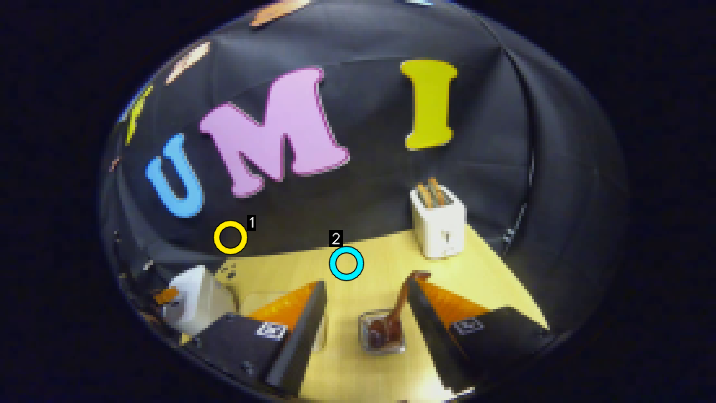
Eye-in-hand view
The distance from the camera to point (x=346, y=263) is 54.8cm.
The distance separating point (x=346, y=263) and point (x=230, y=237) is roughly 47.7cm.
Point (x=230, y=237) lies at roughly 56.9cm from the camera.
